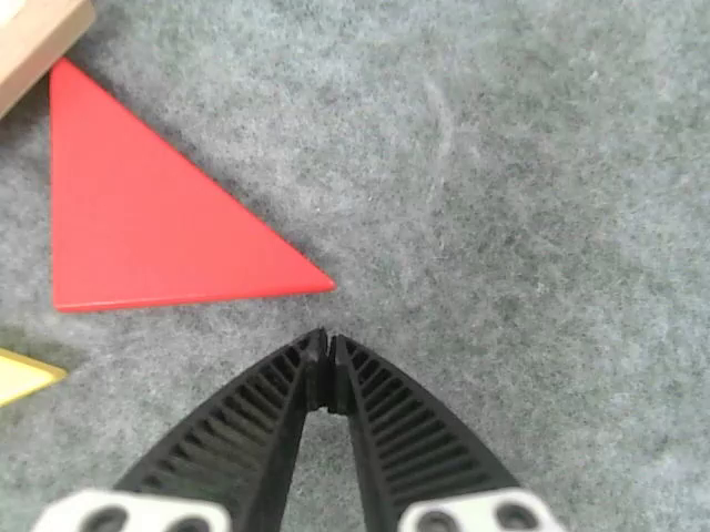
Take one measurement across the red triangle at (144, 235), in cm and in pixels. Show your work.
Physical size ≈ 4.5 cm
Edges: (81, 312), (199, 170)
Size in the image = √((199 - 81)² + (312 - 170)²) = 185 px
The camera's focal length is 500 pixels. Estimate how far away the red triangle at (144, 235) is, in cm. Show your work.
Depth = focal length × physical size / size in the image = 500 × 4.5 / 185 = 12.2 cm
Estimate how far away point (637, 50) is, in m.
0.16
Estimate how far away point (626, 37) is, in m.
0.16
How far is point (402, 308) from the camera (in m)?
0.14
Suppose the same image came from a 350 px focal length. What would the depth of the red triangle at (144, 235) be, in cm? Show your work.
Depth = focal length × physical size / size in the image = 350 × 4.5 / 185 = 8.5 cm
